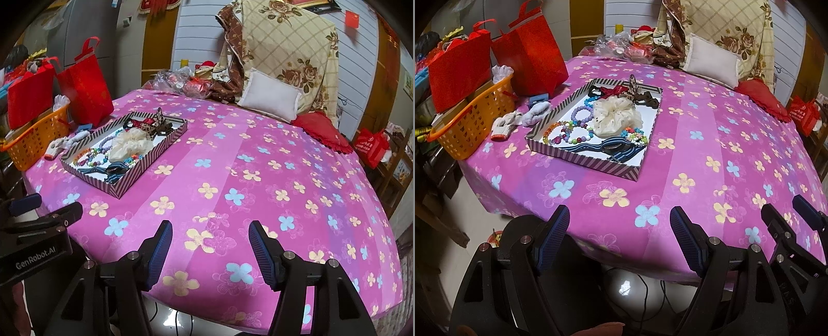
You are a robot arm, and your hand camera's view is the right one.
Is the camera more than 490 mm away from the cream scrunchie near [617, 116]?
no
Now determine: the striped shallow box near [580, 160] or the spot at pixel [643, 257], which is farther from the camera?
The striped shallow box near [580, 160] is farther.
What's the depth to the blue clip near [537, 99]?
Approximately 398 mm.
Which has the larger distance to the camera, the spot at pixel [704, 198] or the red bow near [615, 90]?
It's the red bow near [615, 90].
Give me the range from the camera to the spot at pixel [676, 163].
Maybe 282 mm.
